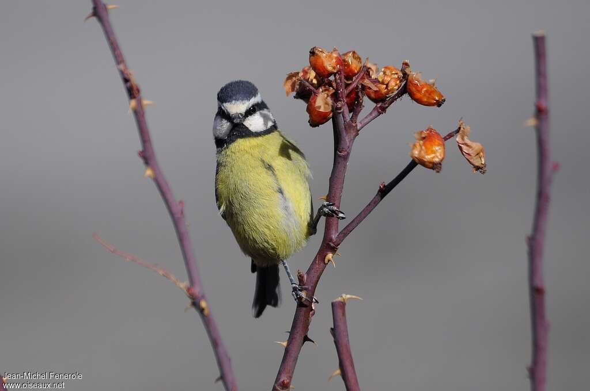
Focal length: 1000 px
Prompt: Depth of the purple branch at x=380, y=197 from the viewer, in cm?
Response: It's 42 centimetres away.

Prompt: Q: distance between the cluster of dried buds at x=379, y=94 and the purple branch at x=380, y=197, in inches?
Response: ~2 inches

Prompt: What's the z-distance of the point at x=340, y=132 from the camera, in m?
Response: Maybe 0.42 metres.

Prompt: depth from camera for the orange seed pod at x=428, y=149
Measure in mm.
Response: Close to 415 millimetres.

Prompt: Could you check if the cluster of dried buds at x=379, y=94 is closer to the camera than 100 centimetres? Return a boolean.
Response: true

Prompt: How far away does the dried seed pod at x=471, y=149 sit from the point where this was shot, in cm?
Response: Its depth is about 43 centimetres.

